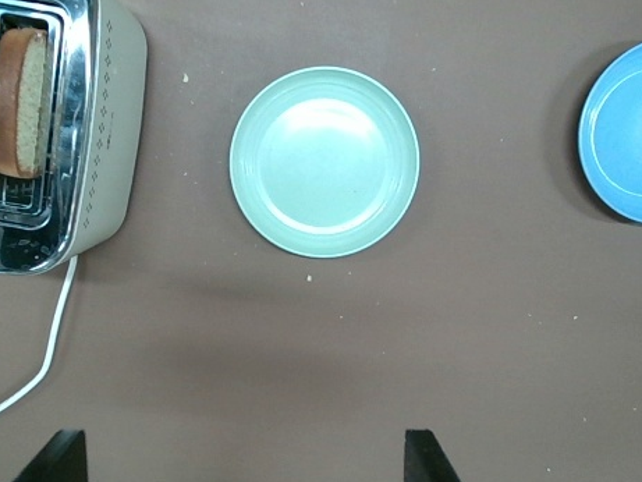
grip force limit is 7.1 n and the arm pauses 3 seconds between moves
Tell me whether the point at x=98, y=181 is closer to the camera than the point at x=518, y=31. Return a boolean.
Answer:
True
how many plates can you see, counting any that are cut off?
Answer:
there are two plates in view.
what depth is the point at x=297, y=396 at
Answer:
63.1 centimeters.
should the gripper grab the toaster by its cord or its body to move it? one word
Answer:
body
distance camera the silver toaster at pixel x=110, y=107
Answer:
43.9 centimeters.
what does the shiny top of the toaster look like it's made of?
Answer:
it looks like shiny, polished metal.
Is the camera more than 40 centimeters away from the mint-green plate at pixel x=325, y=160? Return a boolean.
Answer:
True
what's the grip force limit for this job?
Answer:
the grip force limit is 7.1 n.
